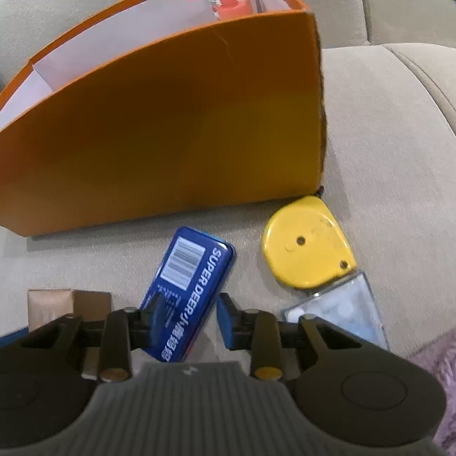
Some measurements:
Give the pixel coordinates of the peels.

not in frame

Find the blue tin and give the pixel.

(x=191, y=291)

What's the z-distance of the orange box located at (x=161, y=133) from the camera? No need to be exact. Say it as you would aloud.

twelve centimetres

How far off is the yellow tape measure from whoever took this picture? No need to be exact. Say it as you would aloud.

fourteen centimetres

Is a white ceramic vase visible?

no

